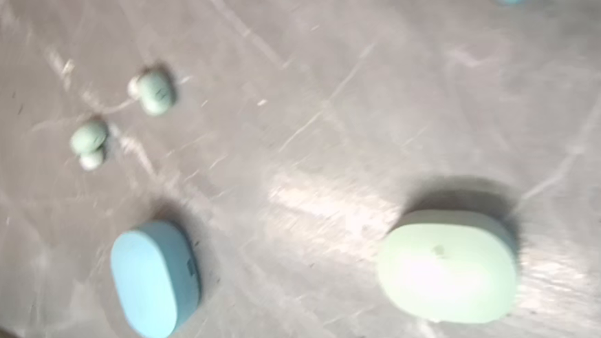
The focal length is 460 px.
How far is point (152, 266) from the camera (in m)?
0.250
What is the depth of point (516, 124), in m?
0.197
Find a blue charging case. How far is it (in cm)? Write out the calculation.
Position in the image: (154, 267)
Opposite edges: (140, 226), (172, 333)
Size in the image = √((172 − 140)² + (333 − 226)²) = 112 px
Actual size ≈ 5.7 cm
Distance from the camera = focal length × actual size / size in the image = 460 × 5.7 / 112 = 23.4 cm
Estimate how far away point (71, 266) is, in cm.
31.0
